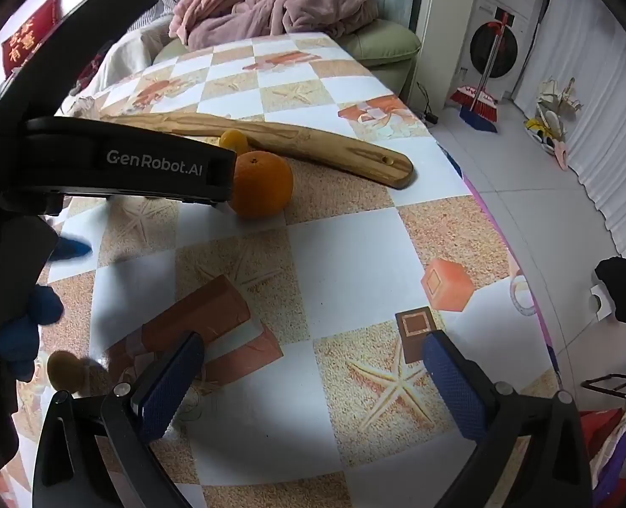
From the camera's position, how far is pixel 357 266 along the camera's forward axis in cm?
13.0

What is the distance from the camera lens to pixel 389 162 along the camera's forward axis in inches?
6.28

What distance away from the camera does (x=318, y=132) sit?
171mm

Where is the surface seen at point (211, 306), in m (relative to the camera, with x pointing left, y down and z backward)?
(0.050, 0.026, -0.119)

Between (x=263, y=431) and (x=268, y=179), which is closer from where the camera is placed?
(x=263, y=431)

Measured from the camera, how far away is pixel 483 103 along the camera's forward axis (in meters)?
1.044

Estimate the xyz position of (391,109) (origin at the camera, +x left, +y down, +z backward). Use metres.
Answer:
(-0.071, -0.131, -0.202)

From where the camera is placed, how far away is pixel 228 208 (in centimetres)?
14.9

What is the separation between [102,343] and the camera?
10.5cm

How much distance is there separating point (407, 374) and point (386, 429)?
2.7 cm

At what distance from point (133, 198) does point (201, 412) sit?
156 millimetres

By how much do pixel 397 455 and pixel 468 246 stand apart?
118 mm

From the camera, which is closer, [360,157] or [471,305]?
[471,305]

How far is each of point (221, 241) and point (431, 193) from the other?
5.22 inches

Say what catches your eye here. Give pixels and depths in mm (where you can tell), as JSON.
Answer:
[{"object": "orange", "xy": [261, 185], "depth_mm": 123}, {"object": "small yellowish fruit", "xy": [66, 371]}, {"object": "pink blanket", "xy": [276, 5]}]

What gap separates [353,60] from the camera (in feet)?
0.891

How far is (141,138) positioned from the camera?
6.6cm

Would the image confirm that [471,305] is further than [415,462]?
Yes
